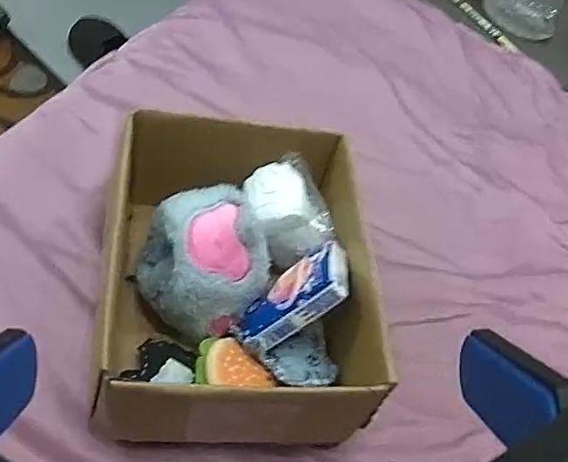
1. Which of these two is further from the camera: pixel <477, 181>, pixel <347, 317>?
Pixel <477, 181>
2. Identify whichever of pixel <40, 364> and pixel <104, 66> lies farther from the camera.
Pixel <104, 66>
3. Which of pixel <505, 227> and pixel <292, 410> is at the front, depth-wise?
Pixel <292, 410>
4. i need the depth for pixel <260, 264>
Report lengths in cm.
41.4 cm
